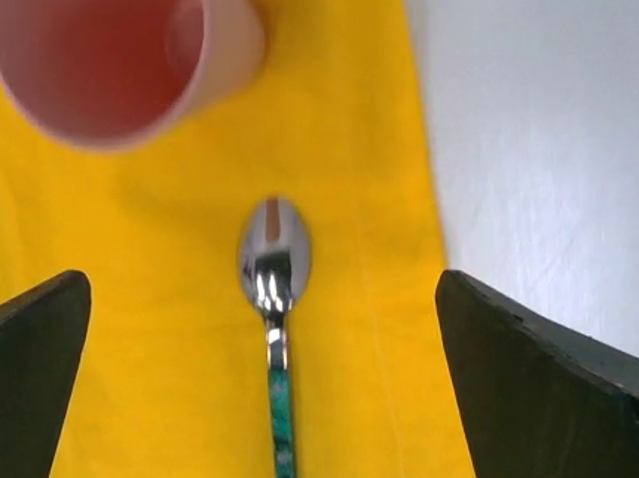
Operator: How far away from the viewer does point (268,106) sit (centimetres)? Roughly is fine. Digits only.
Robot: 32
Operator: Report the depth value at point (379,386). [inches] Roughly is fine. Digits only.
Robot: 14
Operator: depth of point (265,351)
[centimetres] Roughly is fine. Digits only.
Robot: 35
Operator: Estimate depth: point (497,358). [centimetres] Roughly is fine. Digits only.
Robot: 12
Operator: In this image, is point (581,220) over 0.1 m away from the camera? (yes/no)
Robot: yes
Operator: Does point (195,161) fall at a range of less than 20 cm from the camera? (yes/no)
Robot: no
